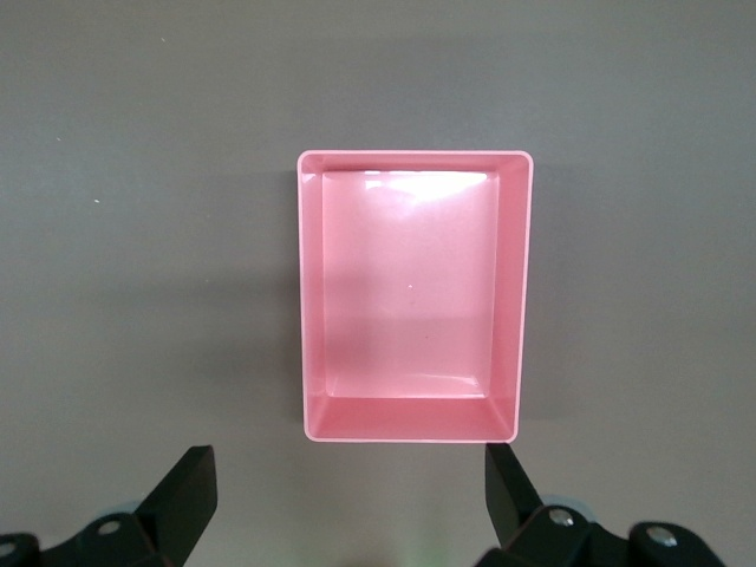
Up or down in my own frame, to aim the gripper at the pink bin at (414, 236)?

Up

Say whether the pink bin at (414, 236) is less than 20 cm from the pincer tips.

No

